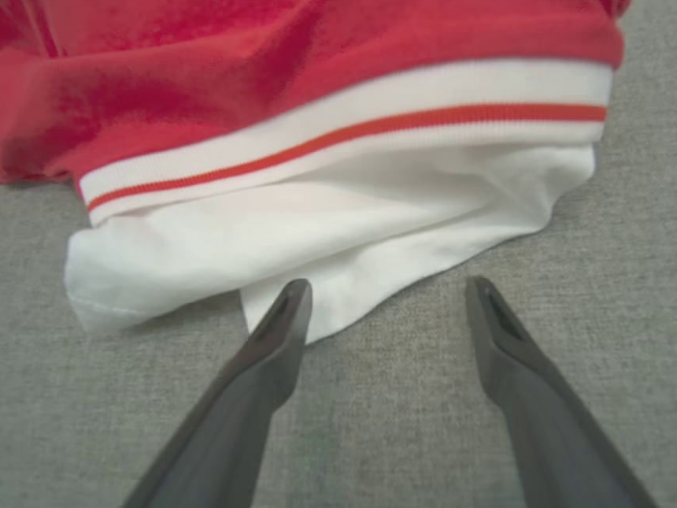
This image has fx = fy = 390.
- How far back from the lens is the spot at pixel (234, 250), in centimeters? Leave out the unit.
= 11.0
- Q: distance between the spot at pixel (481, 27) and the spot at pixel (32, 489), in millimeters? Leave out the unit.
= 181
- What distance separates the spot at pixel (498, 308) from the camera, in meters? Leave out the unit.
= 0.088
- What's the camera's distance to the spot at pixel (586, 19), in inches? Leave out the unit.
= 2.9
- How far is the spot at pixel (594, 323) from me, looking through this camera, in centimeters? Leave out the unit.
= 9.4
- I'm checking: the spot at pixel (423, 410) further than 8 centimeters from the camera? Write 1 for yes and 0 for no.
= 1
